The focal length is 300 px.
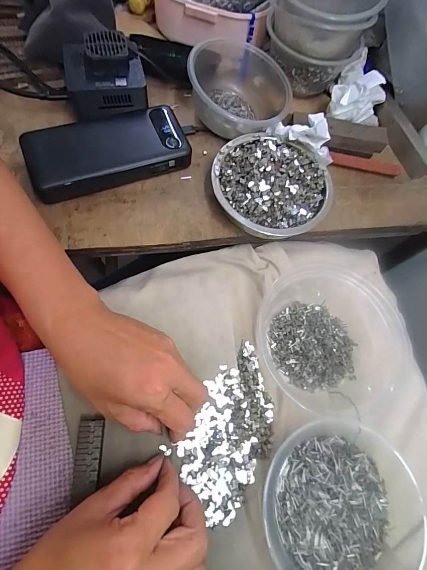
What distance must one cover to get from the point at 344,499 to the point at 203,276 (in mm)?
228

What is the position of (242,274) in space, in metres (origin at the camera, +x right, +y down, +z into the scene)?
(0.031, -0.011, 0.323)

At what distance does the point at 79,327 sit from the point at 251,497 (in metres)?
0.20

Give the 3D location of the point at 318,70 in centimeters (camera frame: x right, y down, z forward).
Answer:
(12.0, -24.7, 35.1)

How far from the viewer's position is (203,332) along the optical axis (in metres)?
0.30

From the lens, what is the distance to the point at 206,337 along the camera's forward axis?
29.7 cm

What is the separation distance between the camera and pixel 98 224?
297mm

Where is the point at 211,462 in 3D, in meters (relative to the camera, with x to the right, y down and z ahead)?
(-0.002, 0.148, 0.255)

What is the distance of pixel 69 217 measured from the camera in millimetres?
295

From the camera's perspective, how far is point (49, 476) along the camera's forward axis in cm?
24.2

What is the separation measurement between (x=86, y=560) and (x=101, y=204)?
274 mm

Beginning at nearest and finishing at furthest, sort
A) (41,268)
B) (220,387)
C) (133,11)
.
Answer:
1. (41,268)
2. (220,387)
3. (133,11)

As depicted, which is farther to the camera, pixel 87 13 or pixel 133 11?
pixel 133 11

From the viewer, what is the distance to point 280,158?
320 mm

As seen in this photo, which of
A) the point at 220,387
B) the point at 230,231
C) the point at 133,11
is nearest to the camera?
the point at 220,387

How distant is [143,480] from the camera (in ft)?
0.74

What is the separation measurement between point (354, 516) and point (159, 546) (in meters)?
0.15

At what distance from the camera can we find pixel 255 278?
0.32 metres

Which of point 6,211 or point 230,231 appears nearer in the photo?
point 6,211

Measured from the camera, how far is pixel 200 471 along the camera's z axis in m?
0.25

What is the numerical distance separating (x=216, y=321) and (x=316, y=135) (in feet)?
0.70

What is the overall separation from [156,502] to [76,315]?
0.14 m

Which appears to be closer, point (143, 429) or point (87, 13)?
point (143, 429)
